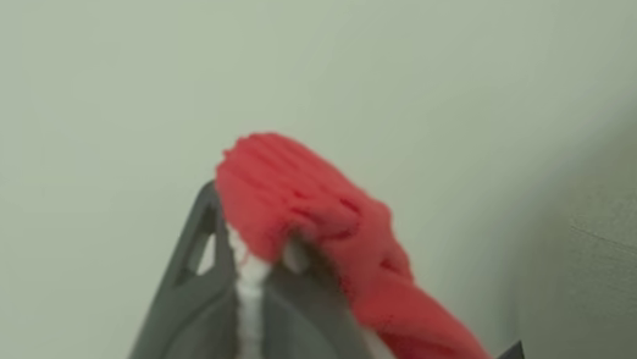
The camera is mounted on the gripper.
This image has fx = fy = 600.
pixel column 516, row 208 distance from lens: 759 mm
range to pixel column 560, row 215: 586 mm
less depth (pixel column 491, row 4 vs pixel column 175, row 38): Pixel column 175, row 38
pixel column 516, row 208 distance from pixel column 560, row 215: 174 mm
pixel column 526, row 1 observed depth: 676 mm
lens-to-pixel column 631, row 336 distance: 528 mm
